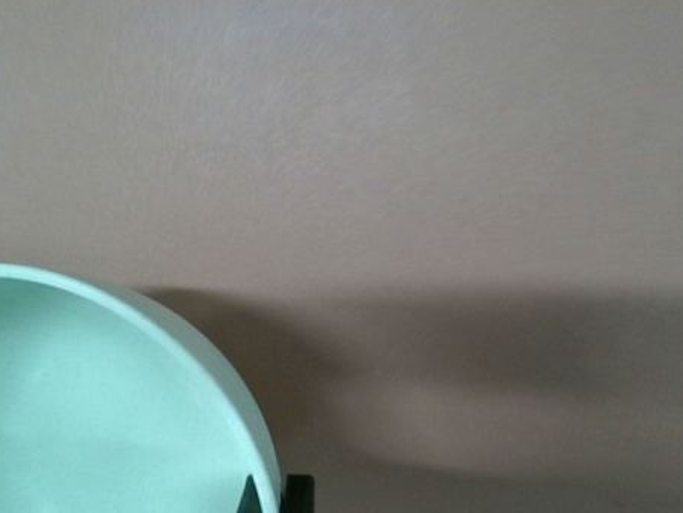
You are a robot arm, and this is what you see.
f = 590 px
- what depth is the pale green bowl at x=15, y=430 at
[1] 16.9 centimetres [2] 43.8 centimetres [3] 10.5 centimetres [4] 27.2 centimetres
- 1
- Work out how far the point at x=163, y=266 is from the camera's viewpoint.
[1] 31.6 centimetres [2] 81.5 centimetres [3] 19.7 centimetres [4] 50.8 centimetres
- 3
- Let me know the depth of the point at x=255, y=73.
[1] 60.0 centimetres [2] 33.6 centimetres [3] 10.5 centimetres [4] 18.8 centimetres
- 4
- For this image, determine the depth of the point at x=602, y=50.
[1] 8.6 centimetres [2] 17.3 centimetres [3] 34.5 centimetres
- 2
